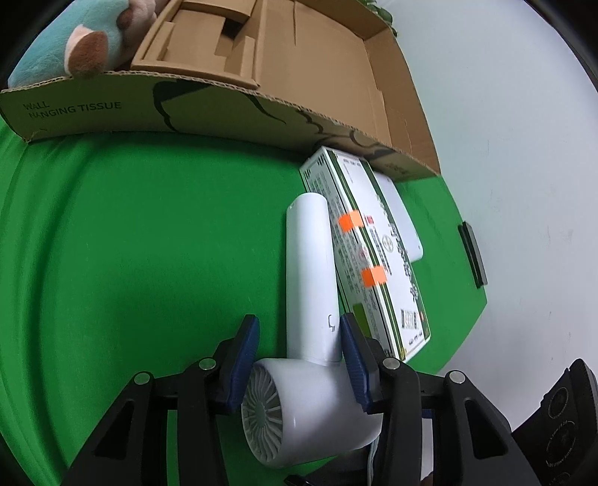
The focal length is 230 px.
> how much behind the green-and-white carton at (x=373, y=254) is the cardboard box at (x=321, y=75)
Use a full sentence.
Seen from the camera, the cardboard box at (x=321, y=75) lies further off than the green-and-white carton at (x=373, y=254) by about 6.7 centimeters.
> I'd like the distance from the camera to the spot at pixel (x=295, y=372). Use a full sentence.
Measured from the camera, the spot at pixel (x=295, y=372) is 9.0 centimeters away.
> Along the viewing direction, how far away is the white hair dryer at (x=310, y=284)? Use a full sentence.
From the viewpoint of this photo, the white hair dryer at (x=310, y=284) is 12.0 centimeters away.
